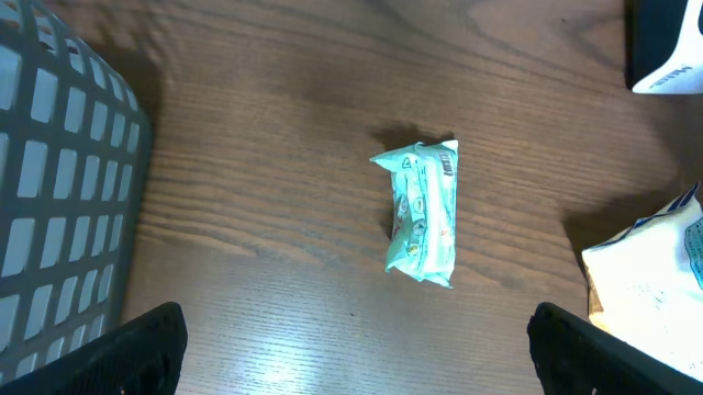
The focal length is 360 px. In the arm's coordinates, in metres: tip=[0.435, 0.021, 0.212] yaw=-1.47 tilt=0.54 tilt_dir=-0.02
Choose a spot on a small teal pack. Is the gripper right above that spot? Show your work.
Small teal pack: at (421, 165)
Going straight down, the gripper lands at: (333, 256)
Gap right in the picture ~ 0.066 m
Gap up in the picture ~ 0.076 m
Picture right, in the arm's axes = (cos(yaw), sin(yaw)) = (cos(-1.47), sin(-1.47)) = (0.101, -0.995)
Picture up, in the arm's axes = (-sin(yaw), cos(yaw)) = (0.995, 0.101)
Move = gap right * picture right + gap up * picture up = 0.066 * (0.101, -0.995) + 0.076 * (0.995, 0.101) = (0.082, -0.058) m
New position = tip + move = (0.435, 0.021) + (0.082, -0.058) = (0.517, -0.037) m
Length of the move = sqrt(0.082**2 + (-0.058)**2) = 0.100 m
Lined up (within 0.02 m)? 0.100 >= 0.02, so no
